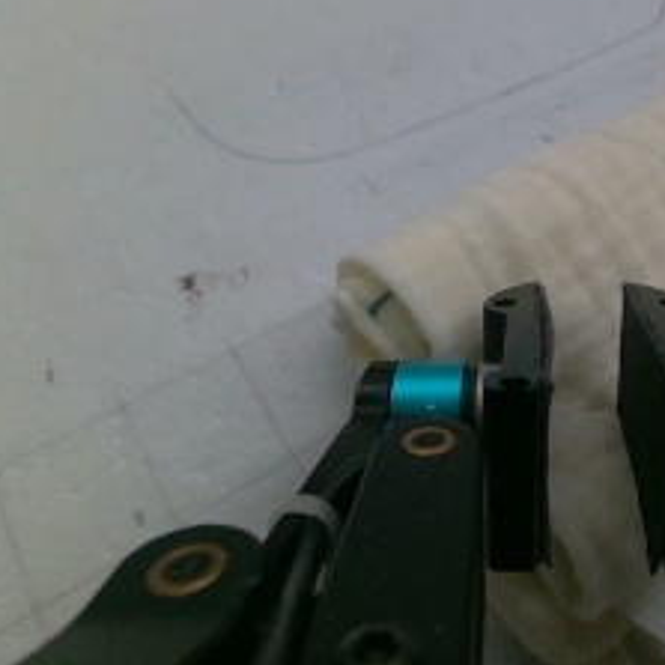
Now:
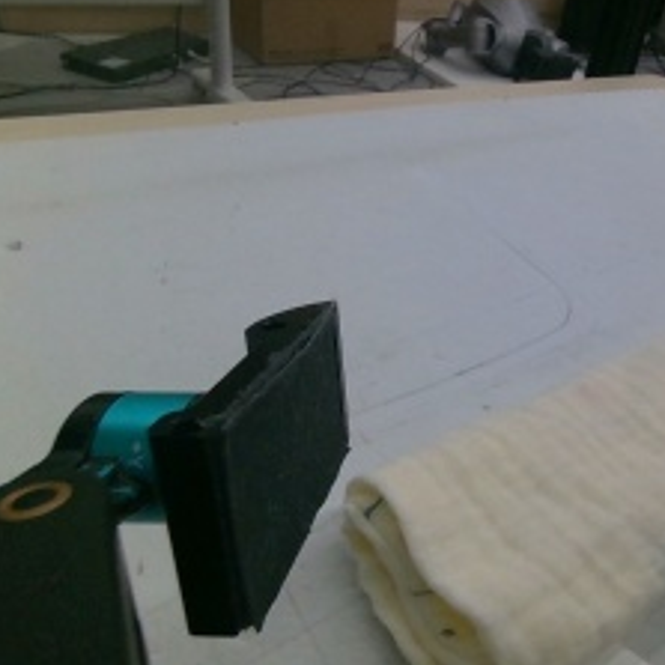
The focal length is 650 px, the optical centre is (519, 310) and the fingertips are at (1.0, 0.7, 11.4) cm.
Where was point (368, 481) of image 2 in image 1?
[369, 261]
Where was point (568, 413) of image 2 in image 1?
out of view
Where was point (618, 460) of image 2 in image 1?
out of view
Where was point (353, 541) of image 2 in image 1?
[350, 340]
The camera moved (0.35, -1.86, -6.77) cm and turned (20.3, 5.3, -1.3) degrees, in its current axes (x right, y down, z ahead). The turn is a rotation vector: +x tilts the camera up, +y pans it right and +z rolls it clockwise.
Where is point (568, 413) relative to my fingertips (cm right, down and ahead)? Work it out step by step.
Same point in image 1: out of view, so can't triangulate
Estimated depth ≈ 20.3 cm
Right of the camera = (x - centre x) * depth / focal length = (568 - 519) * 20.3 / 650 = 1.5 cm
Down from the camera = (y - centre y) * depth / focal length = (413 - 310) * 20.3 / 650 = 3.2 cm
Offset = (right, down, depth) - fingertips = (1.5, 3.2, 20.3) - (1.0, 0.7, 11.4) = (0.5, 2.5, 8.9) cm
Between the fingers? no
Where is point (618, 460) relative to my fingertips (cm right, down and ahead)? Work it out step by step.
Same point in image 1: out of view, so can't triangulate
Estimated depth ≈ 19.0 cm
Right of the camera = (x - centre x) * depth / focal length = (618 - 519) * 19.0 / 650 = 2.9 cm
Down from the camera = (y - centre y) * depth / focal length = (460 - 310) * 19.0 / 650 = 4.4 cm
Offset = (right, down, depth) - fingertips = (2.9, 4.4, 19.0) - (1.0, 0.7, 11.4) = (1.9, 3.7, 7.6) cm
Between the fingers? no
